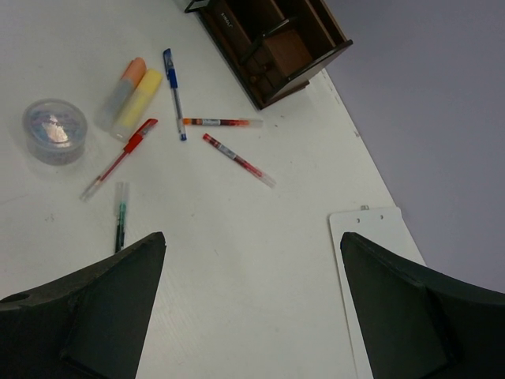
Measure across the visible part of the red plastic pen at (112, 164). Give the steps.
True span ≈ 14.3 cm
Edges: (82, 199), (154, 119)
Apparent span = √((154 - 82)² + (199 - 119)²) = 108 px
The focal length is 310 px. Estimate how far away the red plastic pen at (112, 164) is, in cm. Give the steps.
Depth = focal length · true span / apparent span = 310 · 14.3 / 108 = 41.0 cm
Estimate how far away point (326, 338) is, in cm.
50.2
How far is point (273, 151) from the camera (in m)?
0.542
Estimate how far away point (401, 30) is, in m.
0.539
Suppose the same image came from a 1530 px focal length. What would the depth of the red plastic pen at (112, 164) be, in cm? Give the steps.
Depth = focal length · true span / apparent span = 1530 · 14.3 / 108 = 202.6 cm
